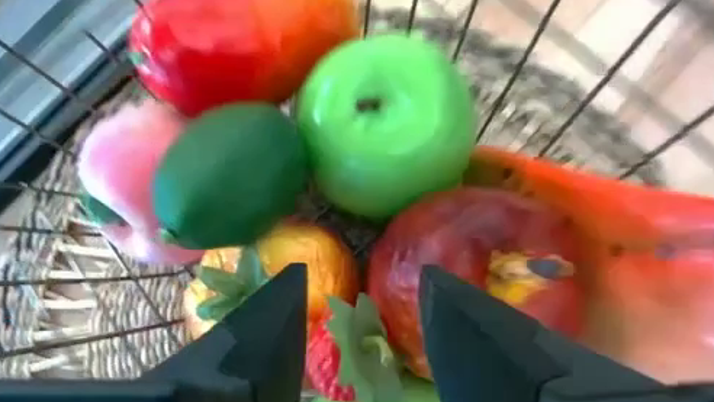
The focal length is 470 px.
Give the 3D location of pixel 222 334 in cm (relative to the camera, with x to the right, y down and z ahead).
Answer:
(-2.0, 2.0, 6.9)

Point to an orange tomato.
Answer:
(305, 259)

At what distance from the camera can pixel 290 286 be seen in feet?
0.30

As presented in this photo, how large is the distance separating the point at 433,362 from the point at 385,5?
0.24 m

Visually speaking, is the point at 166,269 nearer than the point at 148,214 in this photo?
No

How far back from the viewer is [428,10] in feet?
0.91

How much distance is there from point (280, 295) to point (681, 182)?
0.23 m

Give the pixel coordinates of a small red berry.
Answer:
(325, 363)

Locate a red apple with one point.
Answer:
(441, 248)

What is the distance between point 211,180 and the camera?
153 mm

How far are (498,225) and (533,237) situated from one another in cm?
1.1

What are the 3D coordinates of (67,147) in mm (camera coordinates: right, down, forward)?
(-181, -34, 280)

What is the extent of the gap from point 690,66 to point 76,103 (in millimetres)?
346

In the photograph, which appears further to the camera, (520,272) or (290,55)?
(290,55)

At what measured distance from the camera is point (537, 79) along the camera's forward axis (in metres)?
0.25

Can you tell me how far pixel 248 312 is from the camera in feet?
0.25

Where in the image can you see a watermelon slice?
[666, 250]

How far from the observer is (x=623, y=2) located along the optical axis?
26.3 cm

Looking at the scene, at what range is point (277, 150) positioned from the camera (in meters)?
0.17

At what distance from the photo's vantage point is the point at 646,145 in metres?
0.24

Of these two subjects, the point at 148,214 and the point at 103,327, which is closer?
the point at 148,214
